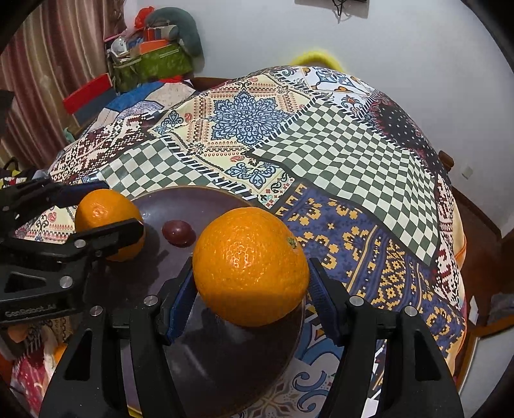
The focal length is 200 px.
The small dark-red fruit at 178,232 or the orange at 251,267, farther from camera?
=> the small dark-red fruit
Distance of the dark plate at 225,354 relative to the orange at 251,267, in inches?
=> 3.1 in
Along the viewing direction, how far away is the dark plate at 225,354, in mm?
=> 108 mm
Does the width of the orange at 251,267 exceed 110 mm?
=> no
